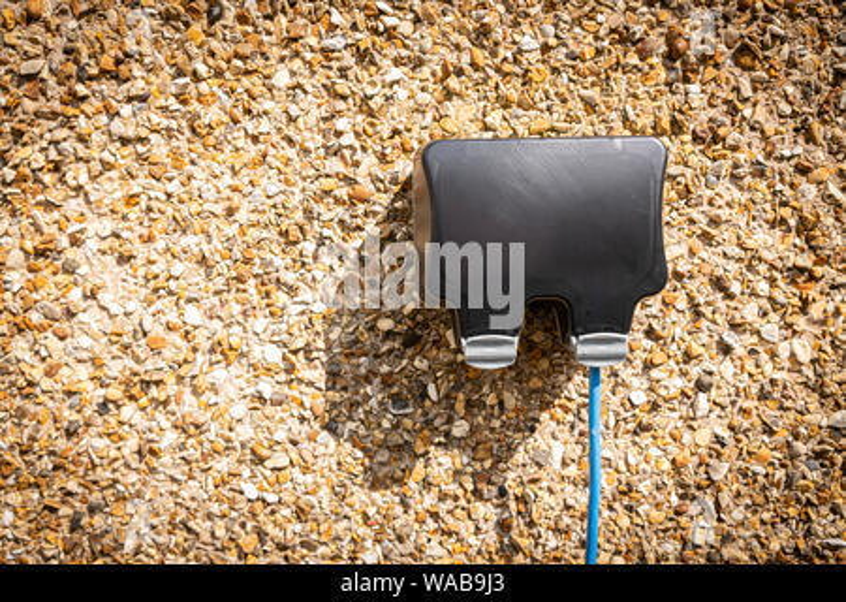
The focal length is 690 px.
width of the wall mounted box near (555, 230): 5.3 inches
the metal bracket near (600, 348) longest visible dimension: 1.1 inches
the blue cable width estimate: 0.2 inches
